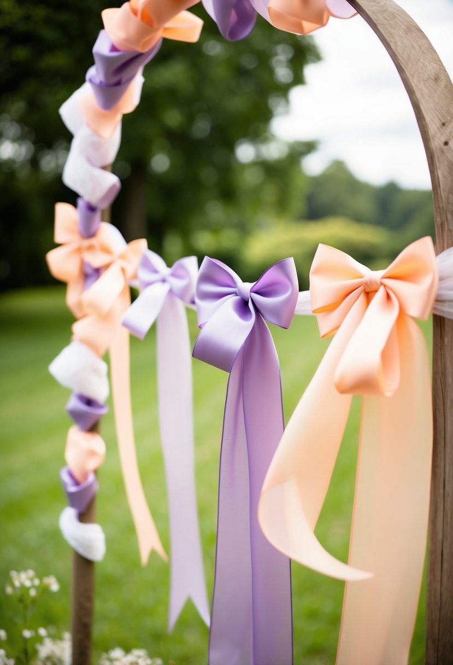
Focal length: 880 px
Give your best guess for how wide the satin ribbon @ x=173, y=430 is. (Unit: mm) 49
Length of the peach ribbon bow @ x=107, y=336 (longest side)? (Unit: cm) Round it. 60
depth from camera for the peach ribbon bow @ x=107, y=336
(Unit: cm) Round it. 141
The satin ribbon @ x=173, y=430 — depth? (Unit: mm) 1360
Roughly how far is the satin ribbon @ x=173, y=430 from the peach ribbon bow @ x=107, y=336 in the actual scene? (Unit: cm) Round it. 19
